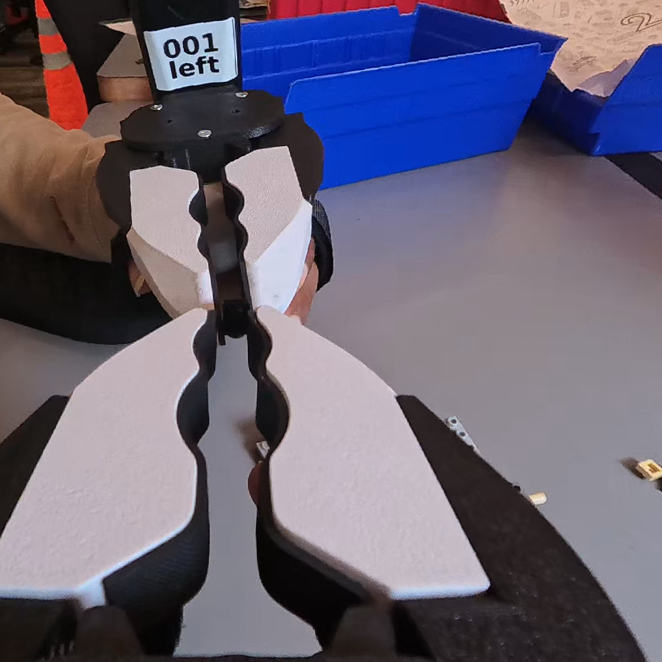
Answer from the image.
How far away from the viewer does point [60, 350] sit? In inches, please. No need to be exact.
I'd estimate 11 inches.
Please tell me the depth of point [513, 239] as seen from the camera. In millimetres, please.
Approximately 439 millimetres.
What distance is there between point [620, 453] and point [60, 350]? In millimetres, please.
~312 millimetres
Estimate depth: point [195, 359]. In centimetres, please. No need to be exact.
Point [195, 359] sits about 10 centimetres away.
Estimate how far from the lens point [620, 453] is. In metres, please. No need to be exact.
Roughly 0.28 metres from the viewpoint.
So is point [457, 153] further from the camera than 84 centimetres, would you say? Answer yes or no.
No
